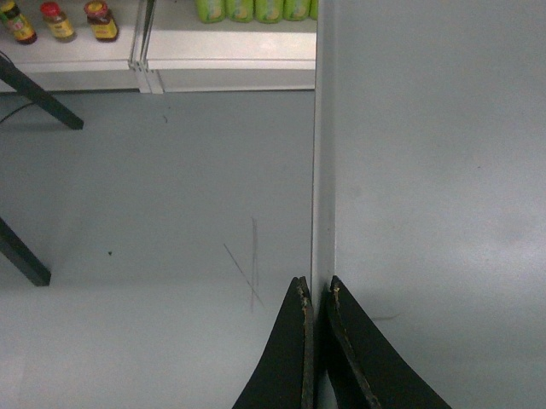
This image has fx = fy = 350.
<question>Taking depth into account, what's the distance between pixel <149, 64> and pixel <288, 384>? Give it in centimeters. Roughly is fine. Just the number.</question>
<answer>124</answer>
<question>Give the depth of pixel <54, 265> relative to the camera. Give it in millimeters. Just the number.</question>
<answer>953</answer>
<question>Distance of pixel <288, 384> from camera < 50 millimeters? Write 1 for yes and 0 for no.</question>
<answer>0</answer>
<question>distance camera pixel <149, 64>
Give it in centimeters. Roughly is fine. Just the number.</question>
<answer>111</answer>
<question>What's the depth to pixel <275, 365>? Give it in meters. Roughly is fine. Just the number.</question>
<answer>0.07</answer>
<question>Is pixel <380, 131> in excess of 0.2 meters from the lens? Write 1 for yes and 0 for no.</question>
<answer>0</answer>
